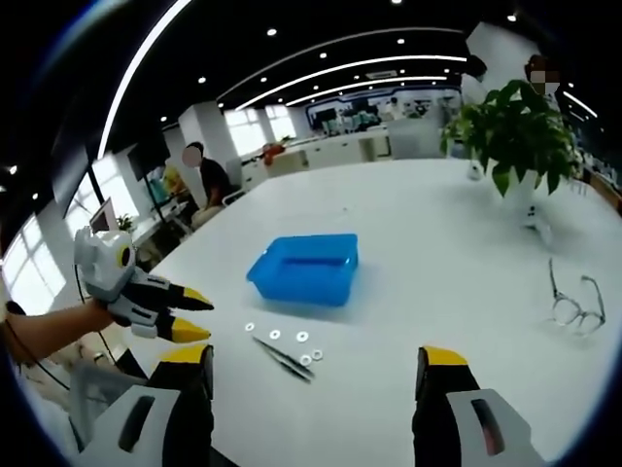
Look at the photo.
1. Determine whether the tweezers located at (283,358) is located at a distance greater than 0.1 m from the camera. Format: JSON
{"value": true}
2. Depth to the spot at pixel (361,278), please. Report lengths in m. Format: JSON
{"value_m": 0.327}
3. Which of these is closer to the viewer: the spot at pixel (249,290) or the spot at pixel (300,418)? Format: JSON
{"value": "spot at pixel (300,418)"}
4. Distance, the tweezers located at (283,358) to the spot at pixel (300,418) in m? Format: JSON
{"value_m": 0.089}
5. Tell me how far it is between the spot at pixel (163,342) and the spot at pixel (175,160). Report lengths in m. Format: JSON
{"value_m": 4.763}
